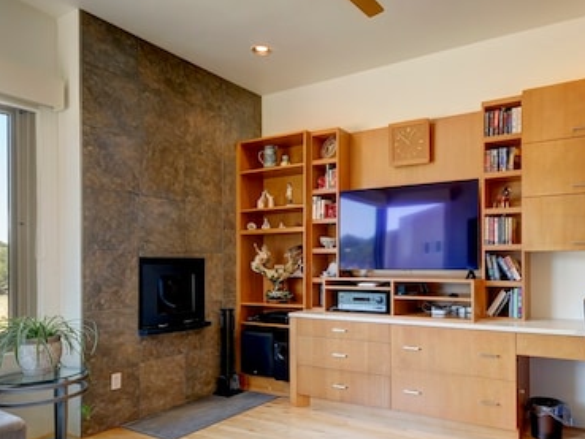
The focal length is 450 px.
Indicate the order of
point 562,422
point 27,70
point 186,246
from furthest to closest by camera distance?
point 186,246 > point 27,70 > point 562,422

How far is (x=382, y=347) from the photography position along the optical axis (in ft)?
10.5

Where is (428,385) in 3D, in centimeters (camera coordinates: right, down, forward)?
(97, 118, 297)

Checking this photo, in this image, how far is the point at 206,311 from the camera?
4102 millimetres

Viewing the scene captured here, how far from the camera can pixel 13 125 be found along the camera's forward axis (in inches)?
137

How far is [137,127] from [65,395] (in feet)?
6.53

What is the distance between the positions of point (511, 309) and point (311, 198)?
6.46ft

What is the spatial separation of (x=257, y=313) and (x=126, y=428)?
156 cm

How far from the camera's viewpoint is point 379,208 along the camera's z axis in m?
3.69

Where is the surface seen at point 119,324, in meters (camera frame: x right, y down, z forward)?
(-1.26, 0.79, 3.46)

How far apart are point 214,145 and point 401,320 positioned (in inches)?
93.4

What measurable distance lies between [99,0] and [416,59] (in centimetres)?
238

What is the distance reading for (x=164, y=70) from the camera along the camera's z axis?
3949 mm

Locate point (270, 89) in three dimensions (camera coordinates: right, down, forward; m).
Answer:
(-0.19, -1.29, 4.72)

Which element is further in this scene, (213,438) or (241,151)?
(241,151)

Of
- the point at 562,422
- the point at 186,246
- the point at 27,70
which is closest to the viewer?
the point at 562,422

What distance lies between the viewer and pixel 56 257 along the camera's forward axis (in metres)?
3.44

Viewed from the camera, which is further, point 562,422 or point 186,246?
point 186,246

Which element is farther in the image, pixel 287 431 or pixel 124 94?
pixel 124 94

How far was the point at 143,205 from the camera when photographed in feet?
12.1

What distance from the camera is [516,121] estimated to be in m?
3.10

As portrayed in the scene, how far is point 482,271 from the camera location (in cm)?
315

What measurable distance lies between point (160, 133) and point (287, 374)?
2.28 meters
